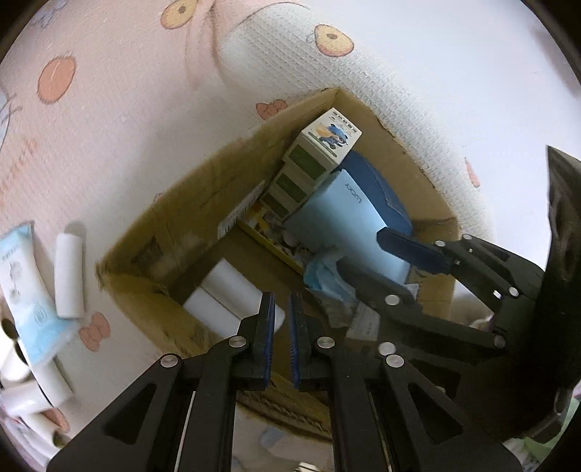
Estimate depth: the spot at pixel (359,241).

22.7 cm

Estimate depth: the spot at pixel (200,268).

26.4 cm

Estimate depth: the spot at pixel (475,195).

22.6 cm

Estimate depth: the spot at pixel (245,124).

33.5 cm

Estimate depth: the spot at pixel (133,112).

24.2 cm

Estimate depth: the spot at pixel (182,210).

12.5 cm

